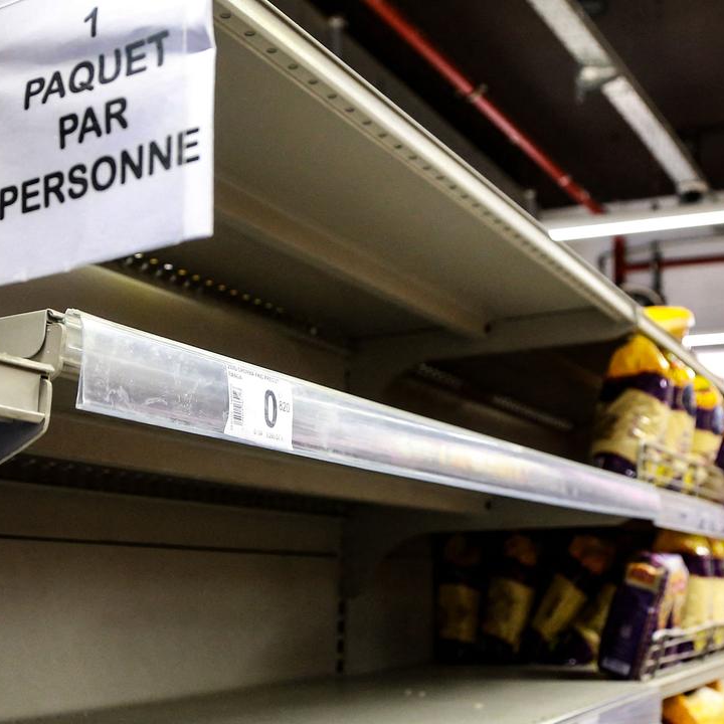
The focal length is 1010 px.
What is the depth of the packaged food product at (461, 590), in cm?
241.4
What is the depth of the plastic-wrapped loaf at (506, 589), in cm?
236.7
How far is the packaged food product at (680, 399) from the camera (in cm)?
235.9
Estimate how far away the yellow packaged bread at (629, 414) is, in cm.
217.4
